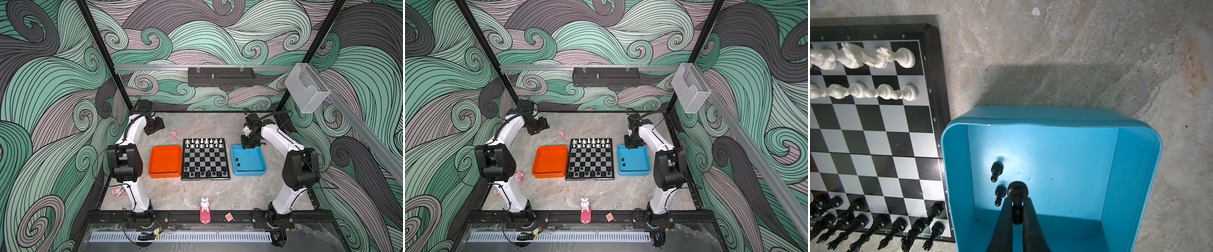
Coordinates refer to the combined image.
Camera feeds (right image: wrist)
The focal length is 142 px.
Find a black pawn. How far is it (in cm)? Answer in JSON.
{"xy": [1017, 191], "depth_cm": 10.0}
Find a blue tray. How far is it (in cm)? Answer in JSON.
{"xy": [1136, 153], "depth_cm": 13.6}
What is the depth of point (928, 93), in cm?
16.0
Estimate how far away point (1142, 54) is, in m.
0.15
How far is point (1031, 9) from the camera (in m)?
0.14
